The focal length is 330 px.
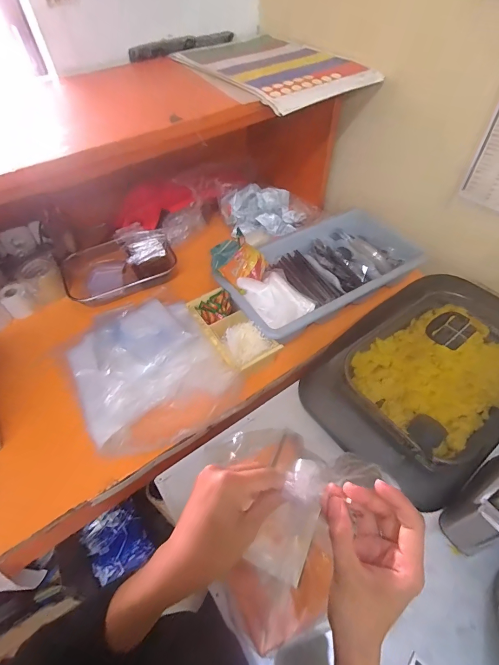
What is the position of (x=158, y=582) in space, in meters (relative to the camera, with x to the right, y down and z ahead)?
(-0.072, 0.198, 0.264)

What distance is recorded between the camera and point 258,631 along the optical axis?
0.417 metres

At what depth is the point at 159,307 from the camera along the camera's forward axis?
32.16 inches

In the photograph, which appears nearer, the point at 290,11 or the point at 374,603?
the point at 374,603

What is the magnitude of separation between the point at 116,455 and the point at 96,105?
0.887 m

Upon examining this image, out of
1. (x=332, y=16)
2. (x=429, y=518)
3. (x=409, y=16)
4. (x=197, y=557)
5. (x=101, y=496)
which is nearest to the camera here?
(x=197, y=557)

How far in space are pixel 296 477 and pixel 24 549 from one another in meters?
0.546

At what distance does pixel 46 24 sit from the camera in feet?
2.582

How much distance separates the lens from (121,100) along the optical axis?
904 millimetres

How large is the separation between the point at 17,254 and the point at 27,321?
0.250 meters

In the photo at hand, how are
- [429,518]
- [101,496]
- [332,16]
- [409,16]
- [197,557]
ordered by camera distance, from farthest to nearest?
[332,16]
[409,16]
[101,496]
[429,518]
[197,557]

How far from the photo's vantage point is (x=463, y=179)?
0.780 m

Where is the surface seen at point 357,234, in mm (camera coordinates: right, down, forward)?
(305, -278, 948)

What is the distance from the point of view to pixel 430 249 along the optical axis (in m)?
0.900

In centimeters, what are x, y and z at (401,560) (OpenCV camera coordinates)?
(12.6, 18.9, 27.6)

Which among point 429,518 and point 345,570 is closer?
point 345,570

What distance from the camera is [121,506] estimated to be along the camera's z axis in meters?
1.079

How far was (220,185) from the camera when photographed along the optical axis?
1.005 m

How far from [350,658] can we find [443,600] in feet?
1.041

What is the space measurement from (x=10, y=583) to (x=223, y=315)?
62.0cm

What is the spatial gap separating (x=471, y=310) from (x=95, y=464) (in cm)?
87.5

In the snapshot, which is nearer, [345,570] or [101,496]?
[345,570]

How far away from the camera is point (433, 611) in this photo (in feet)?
1.566
